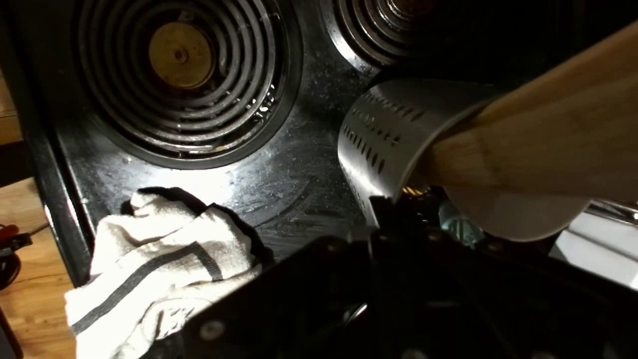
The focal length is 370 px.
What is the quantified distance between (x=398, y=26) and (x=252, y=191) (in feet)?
0.749

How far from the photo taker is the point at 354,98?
38.1cm

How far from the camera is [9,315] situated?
4.696ft

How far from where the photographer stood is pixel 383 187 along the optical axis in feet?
0.572

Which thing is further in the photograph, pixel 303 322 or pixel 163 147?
pixel 163 147

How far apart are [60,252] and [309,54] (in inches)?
13.89

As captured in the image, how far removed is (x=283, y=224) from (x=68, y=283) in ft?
4.598

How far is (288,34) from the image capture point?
358mm

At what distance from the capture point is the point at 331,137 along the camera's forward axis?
391 millimetres

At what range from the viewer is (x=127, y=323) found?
0.355 m

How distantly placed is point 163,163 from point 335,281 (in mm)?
323

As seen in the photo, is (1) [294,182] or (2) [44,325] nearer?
(1) [294,182]

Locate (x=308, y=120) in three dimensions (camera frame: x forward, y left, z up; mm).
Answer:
(385, 14, 63)

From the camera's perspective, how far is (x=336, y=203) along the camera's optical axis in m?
0.411

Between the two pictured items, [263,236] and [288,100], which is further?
[263,236]

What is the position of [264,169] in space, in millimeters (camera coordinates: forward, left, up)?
(397, 62, 12)

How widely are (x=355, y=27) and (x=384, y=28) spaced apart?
28mm

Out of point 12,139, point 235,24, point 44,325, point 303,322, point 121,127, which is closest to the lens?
point 303,322

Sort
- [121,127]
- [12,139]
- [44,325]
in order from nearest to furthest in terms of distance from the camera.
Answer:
[121,127]
[12,139]
[44,325]

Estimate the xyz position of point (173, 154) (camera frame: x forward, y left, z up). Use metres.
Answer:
(0.383, 0.156, 0.027)

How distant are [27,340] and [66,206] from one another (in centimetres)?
153.0

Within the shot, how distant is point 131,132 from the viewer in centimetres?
37.3

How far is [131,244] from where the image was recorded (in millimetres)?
377
